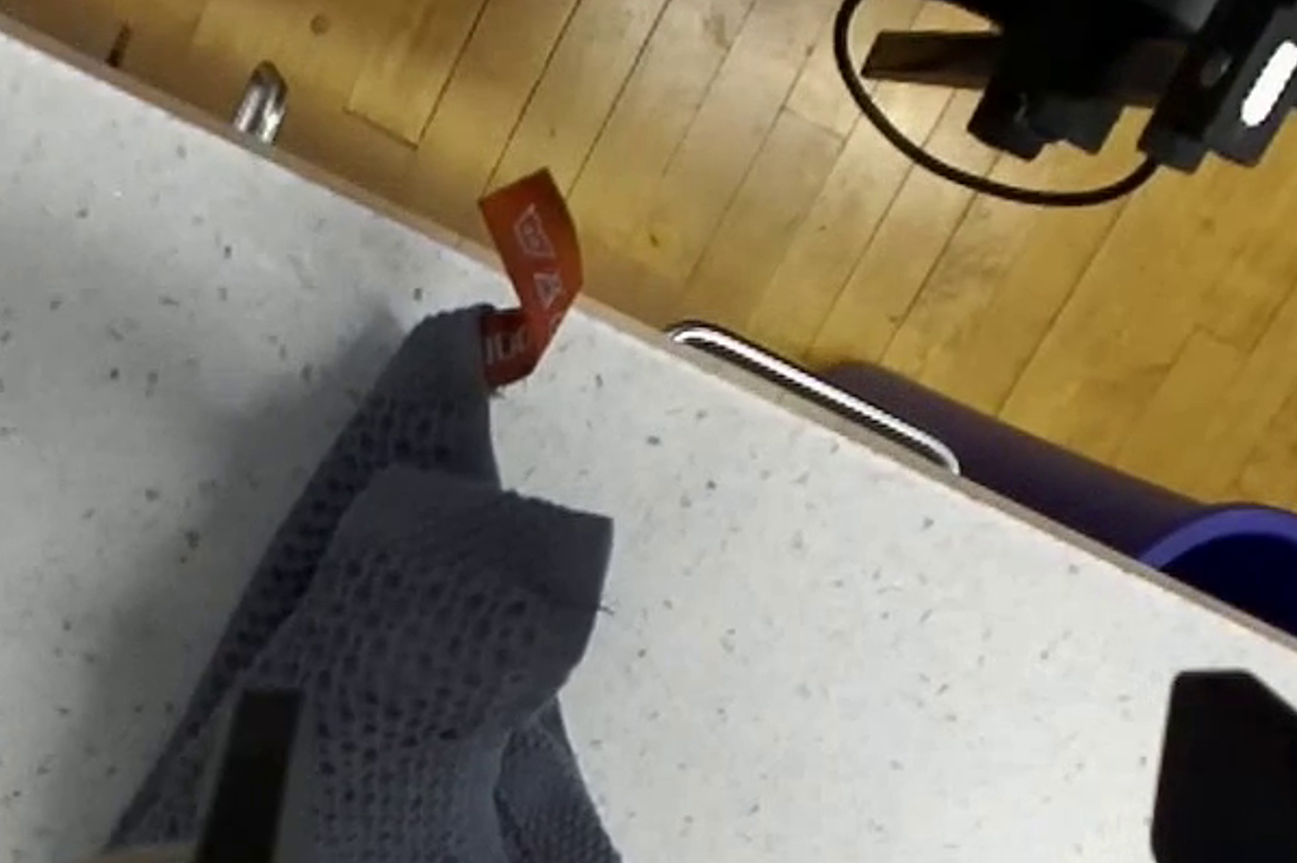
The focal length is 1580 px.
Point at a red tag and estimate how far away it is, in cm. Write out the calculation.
Location: (530, 261)
Edge pixels: (529, 174), (532, 371)
Size in the image = √((532 - 529)² + (371 - 174)²) = 197 px
True size ≈ 3.3 cm
Depth = focal length × true size / size in the image = 1580 × 3.3 / 197 = 26.5 cm
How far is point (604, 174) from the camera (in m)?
1.172
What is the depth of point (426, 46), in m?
1.120
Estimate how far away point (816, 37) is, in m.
1.157
